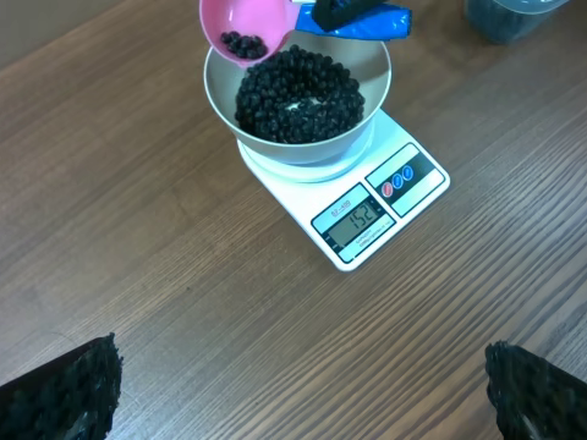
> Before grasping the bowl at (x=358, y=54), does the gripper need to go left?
No
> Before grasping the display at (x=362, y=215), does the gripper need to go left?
No
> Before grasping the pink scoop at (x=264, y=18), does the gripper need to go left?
Yes
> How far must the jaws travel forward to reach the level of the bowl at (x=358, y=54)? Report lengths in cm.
35.1
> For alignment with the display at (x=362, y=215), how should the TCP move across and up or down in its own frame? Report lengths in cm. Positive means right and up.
(4.8, -9.5)
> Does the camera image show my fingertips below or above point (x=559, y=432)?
Above
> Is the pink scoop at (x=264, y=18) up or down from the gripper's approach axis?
up
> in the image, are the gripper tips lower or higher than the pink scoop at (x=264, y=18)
Lower
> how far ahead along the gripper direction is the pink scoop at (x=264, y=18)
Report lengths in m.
0.275
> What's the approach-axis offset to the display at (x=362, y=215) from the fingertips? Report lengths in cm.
28.3
